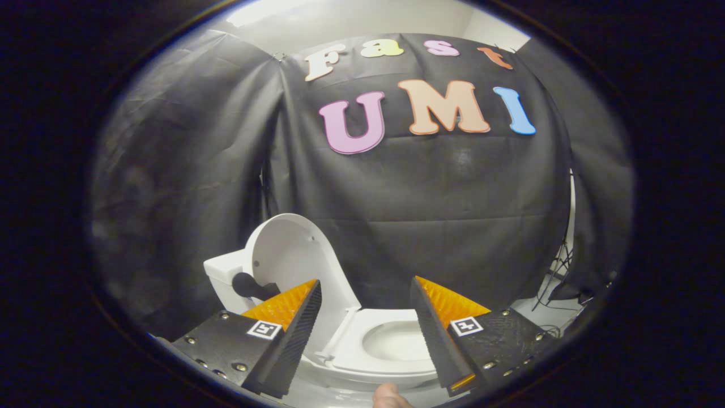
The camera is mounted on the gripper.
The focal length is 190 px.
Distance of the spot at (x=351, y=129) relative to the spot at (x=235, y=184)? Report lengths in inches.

21.9 in

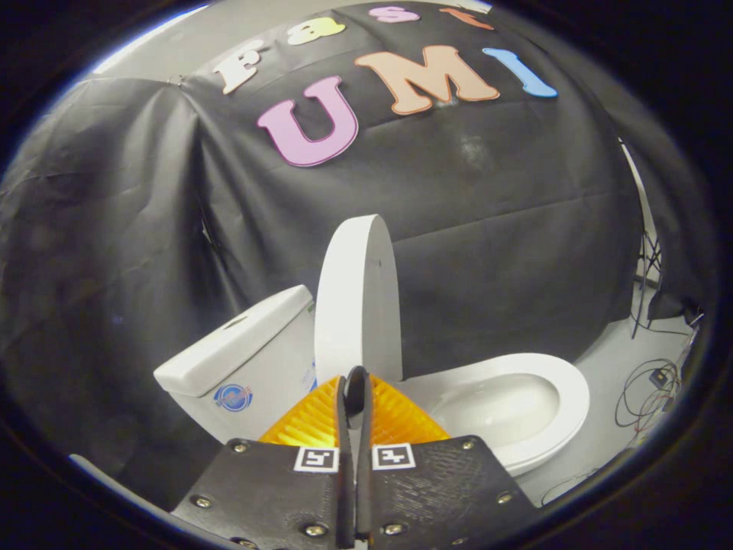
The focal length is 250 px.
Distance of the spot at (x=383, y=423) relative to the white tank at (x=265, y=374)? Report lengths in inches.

10.6 in

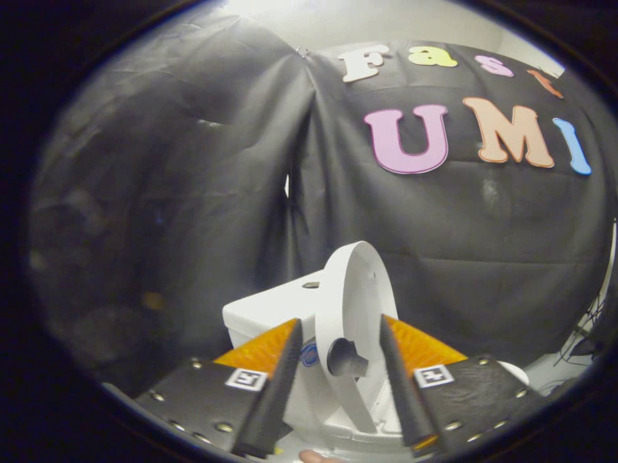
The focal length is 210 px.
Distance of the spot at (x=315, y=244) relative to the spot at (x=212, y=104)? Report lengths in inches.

24.7 in

